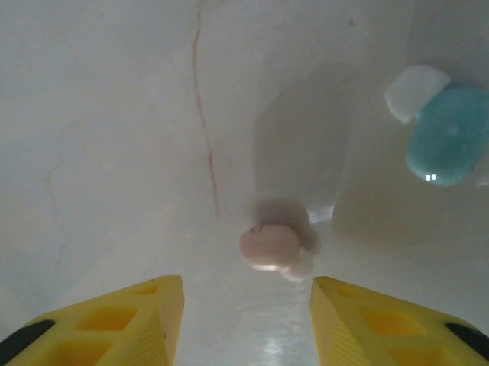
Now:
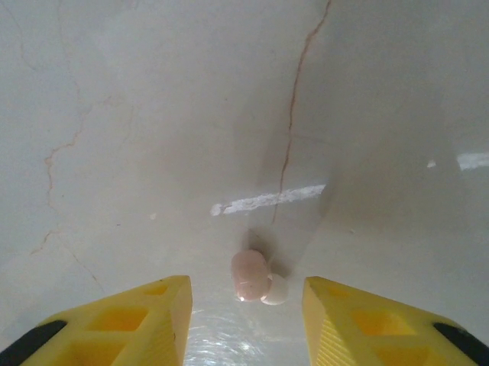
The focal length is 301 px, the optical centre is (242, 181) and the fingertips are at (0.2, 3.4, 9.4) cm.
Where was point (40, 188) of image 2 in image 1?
[45, 205]
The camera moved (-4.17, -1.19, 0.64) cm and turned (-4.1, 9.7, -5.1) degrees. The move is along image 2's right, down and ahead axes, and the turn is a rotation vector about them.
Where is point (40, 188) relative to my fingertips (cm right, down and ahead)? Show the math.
Same point in image 1: (45, 205)
Lens distortion: small
Corrected for the turn = (45, 205) rotated by (4.1, -9.7, 5.1) degrees = (-38, 163)
Shift in x = -38 - 40 = -78 px
Pixels from centre = -38 - 242 = -280 px
Depth = (focal length * move right - pixels from centre * move ahead) / shift = (301 * (-4.17) - (-280) * 0.64) / (-78) = (-1255.17 - (-179.2)) / (-78) = -1075.97 / (-78) = 13.8 cm
Right of the camera = (x - centre x) * depth / focal length = (40 - 242) * 13.8 / 301 = -9.3 cm
Down from the camera = (y - centre y) * depth / focal length = (188 - 181) * 13.8 / 301 = 0.3 cm
From the fingertips = (right, down, depth) - fingertips = (-9.3, 0.3, 13.8) - (0.2, 3.4, 9.4) = (-9.5, -3.1, 4.4) cm
Between the fingers? no
